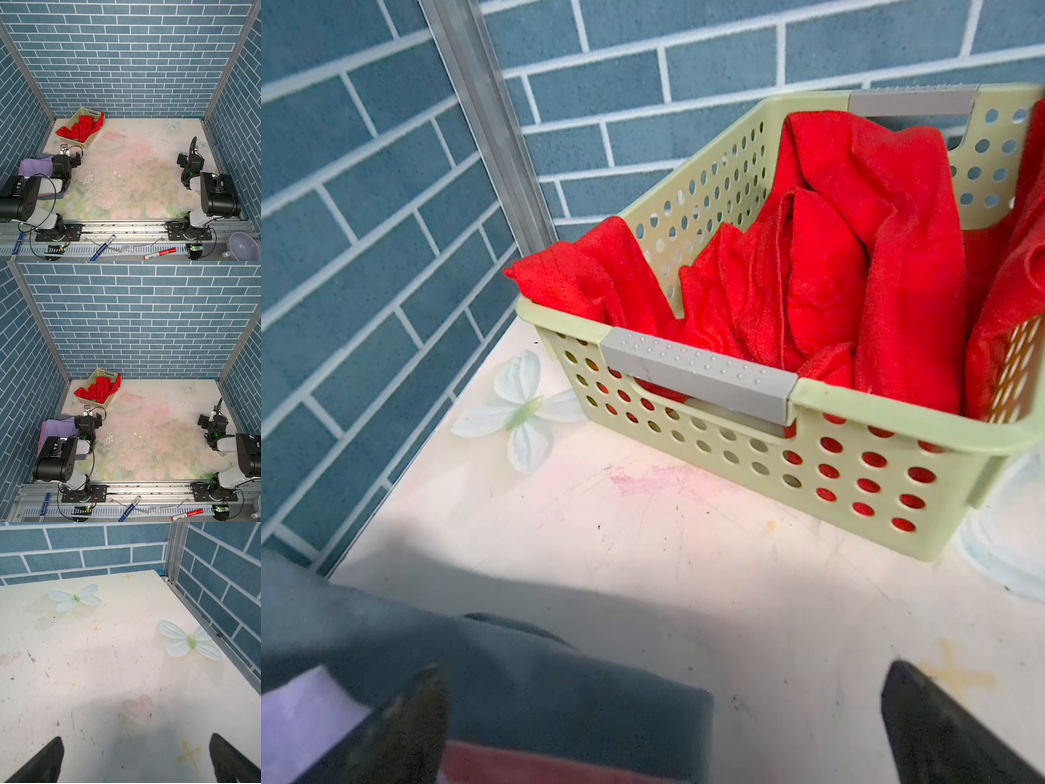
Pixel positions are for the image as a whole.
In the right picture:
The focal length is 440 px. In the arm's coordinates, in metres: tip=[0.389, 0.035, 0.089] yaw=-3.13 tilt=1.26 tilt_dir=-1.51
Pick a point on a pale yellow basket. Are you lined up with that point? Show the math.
Pale yellow basket: at (899, 434)
Spot straight below the gripper: (697, 758)
Error right in the image ≈ 0.073 m
Error up in the image ≈ 0.059 m
Image right, in the arm's axes = (cos(yaw), sin(yaw)) = (cos(-3.13), sin(-3.13)) = (-1.000, -0.012)
Image up, in the arm's axes = (-sin(yaw), cos(yaw)) = (0.012, -1.000)
Move = error right × image right + error up × image up = 0.073 × (-1.000, -0.012) + 0.059 × (0.012, -1.000) = (-0.072, -0.060) m
Target = tip + move = (0.389, 0.035) + (-0.072, -0.060) = (0.317, -0.025) m
Length of the move = √((-0.072)² + (-0.060)²) = 0.094 m
Lined up (within 0.02 m)? 0.094 ≥ 0.02, so no
